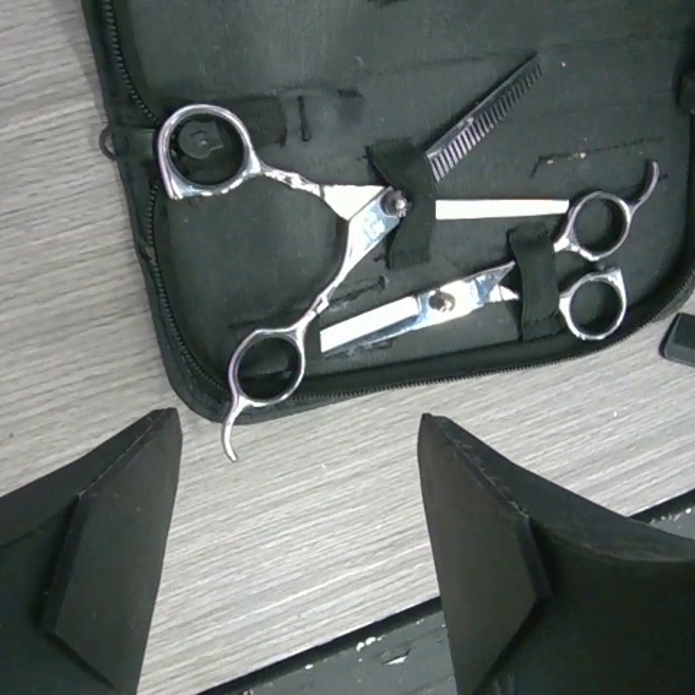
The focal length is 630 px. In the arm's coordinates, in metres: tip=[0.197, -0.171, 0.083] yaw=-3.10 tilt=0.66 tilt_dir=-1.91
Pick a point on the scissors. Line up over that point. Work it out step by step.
Scissors: at (424, 310)
Going straight down, the gripper lands at: (247, 359)
Gap right in the image ≈ 0.065 m
Gap up in the image ≈ 0.012 m
Image right, in the arm's axes = (cos(yaw), sin(yaw)) = (cos(-3.10), sin(-3.10)) = (-0.999, -0.042)
Image up, in the arm's axes = (-sin(yaw), cos(yaw)) = (0.042, -0.999)
Move = gap right × image right + gap up × image up = 0.065 × (-0.999, -0.042) + 0.012 × (0.042, -0.999) = (-0.064, -0.015) m
New position = tip + move = (0.197, -0.171) + (-0.064, -0.015) = (0.133, -0.186) m
Distance to move = √((-0.064)² + (-0.015)²) = 0.066 m
Already lined up (within 0.02 m)? 0.066 ≥ 0.02, so no
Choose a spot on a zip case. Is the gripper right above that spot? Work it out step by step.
Zip case: at (345, 78)
Going straight down, the gripper lands at: (247, 359)
Gap right in the image ≈ 0.035 m
Gap up in the image ≈ 0.088 m
Image right, in the arm's axes = (cos(yaw), sin(yaw)) = (cos(-3.10), sin(-3.10)) = (-0.999, -0.042)
Image up, in the arm's axes = (-sin(yaw), cos(yaw)) = (0.042, -0.999)
Move = gap right × image right + gap up × image up = 0.035 × (-0.999, -0.042) + 0.088 × (0.042, -0.999) = (-0.031, -0.089) m
New position = tip + move = (0.197, -0.171) + (-0.031, -0.089) = (0.166, -0.260) m
Distance to move = √((-0.031)² + (-0.089)²) = 0.094 m
Lined up (within 0.02 m)? 0.094 ≥ 0.02, so no
